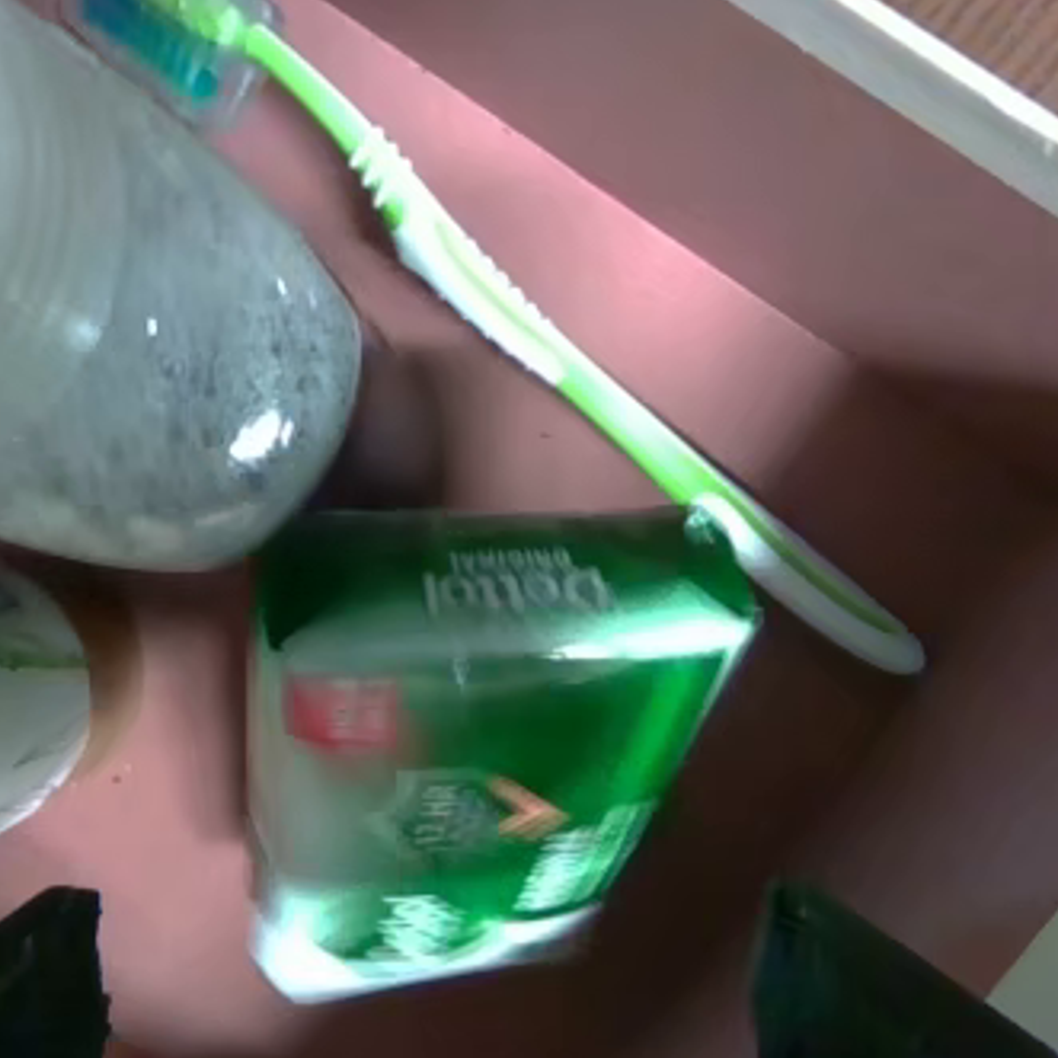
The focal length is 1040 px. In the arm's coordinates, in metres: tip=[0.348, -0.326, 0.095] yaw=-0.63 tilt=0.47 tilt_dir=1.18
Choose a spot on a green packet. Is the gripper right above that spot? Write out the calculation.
Green packet: at (500, 653)
Going straight down, the gripper lands at: (460, 751)
Error right in the picture ≈ 0.010 m
Error up in the picture ≈ 0.024 m
Picture right, in the arm's axes = (cos(yaw), sin(yaw)) = (cos(-0.63), sin(-0.63)) = (0.808, -0.589)
Picture up, in the arm's axes = (-sin(yaw), cos(yaw)) = (0.589, 0.808)
Move = error right · picture right + error up · picture up = 0.010 · (0.808, -0.589) + 0.024 · (0.589, 0.808) = (0.022, 0.014) m
New position = tip + move = (0.348, -0.326) + (0.022, 0.014) = (0.370, -0.312) m
Distance to move = √(0.022² + 0.014²) = 0.026 m
Lined up (within 0.02 m)? 0.026 ≥ 0.02, so no
